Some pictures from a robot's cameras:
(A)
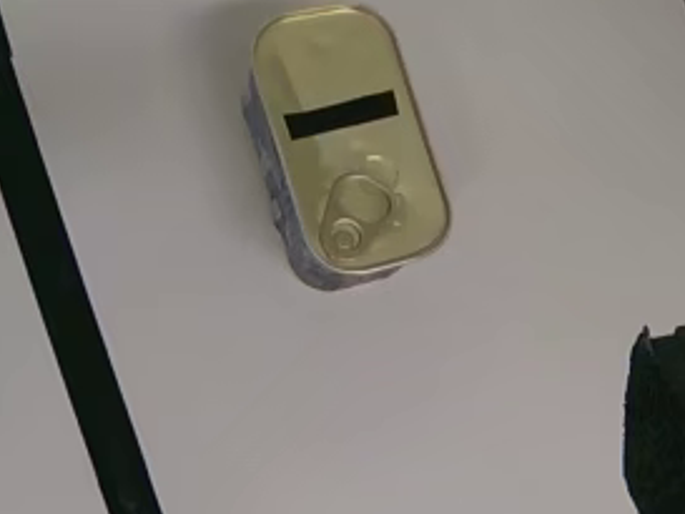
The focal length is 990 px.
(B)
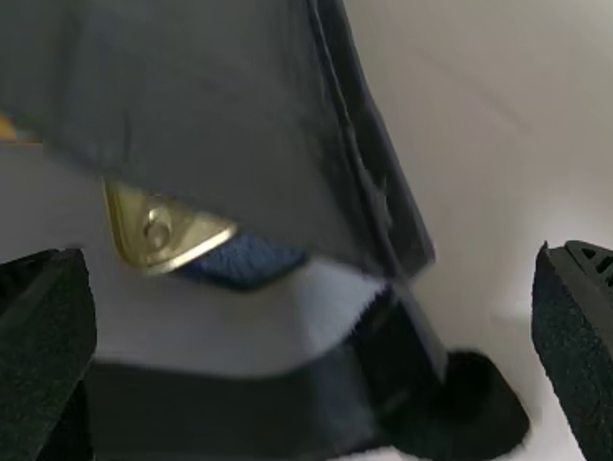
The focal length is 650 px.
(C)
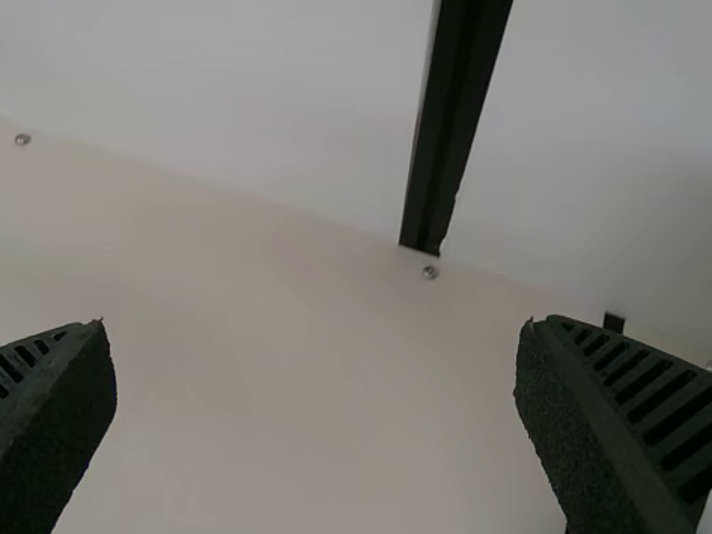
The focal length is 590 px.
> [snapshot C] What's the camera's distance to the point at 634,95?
13.6 inches
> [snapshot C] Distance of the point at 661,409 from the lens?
3.2 inches
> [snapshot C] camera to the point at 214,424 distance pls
18.2 inches
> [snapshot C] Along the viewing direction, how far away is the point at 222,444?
17.9 inches
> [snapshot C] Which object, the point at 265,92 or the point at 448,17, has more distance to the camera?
The point at 265,92
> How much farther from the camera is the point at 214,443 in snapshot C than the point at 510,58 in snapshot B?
9.9 inches
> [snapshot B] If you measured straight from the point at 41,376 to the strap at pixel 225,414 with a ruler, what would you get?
3.9 inches
